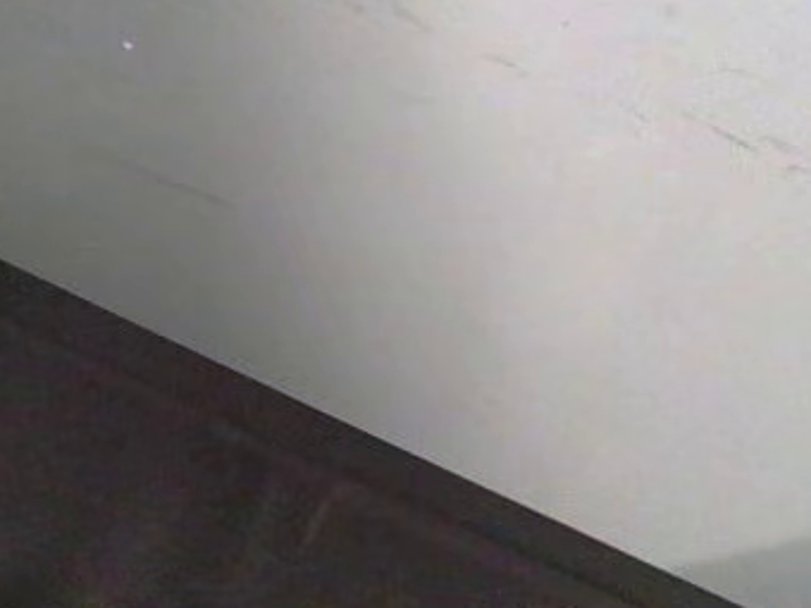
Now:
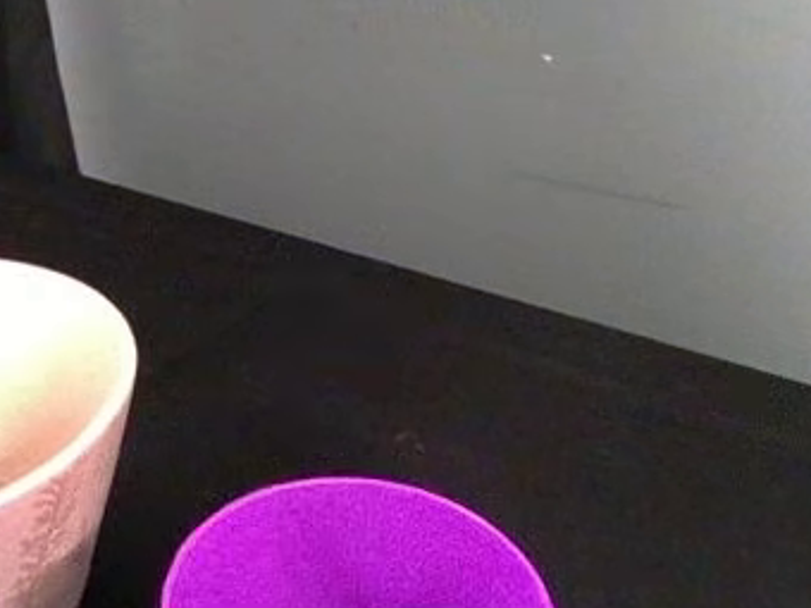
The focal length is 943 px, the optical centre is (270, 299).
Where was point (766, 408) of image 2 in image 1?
[179, 382]
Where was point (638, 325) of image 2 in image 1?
[177, 308]
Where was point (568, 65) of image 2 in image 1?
[143, 56]
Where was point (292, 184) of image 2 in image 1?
out of view
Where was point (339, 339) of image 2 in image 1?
out of view
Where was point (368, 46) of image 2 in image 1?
out of view
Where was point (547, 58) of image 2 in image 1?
[127, 45]
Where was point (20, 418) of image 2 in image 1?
out of view
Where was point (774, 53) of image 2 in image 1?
[309, 84]
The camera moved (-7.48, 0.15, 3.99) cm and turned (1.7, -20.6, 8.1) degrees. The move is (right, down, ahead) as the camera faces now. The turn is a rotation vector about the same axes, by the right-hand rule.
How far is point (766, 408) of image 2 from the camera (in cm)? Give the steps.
Same point in image 1: (179, 382)
Lens distortion: small
With the camera's turn undone = (179, 382) rotated by (-1.7, 20.6, -8.1) degrees = (539, 401)
Parallax in x = 539 − 766 = -227 px
Pixels from centre = 539 − 270 = 269 px
Depth = (focal length × move right − pixels from centre × move ahead) / parallax = (943 × (-7.48) − 269 × 3.99) / (-227) = (-7053.64 − 1073.31) / (-227) = -8126.95 / (-227) = 35.8 cm
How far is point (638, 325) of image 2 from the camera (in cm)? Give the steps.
Same point in image 1: (177, 308)
Lens distortion: small
With the camera's turn undone = (177, 308) rotated by (-1.7, 20.6, -8.1) degrees = (525, 326)
Parallax in x = 525 − 638 = -113 px
Pixels from centre = 525 − 270 = 255 px
Depth = (focal length × move right − pixels from centre × move ahead) / parallax = (943 × (-7.48) − 255 × 3.99) / (-113) = (-7053.64 − 1017.45) / (-113) = -8071.09 / (-113) = 71.4 cm
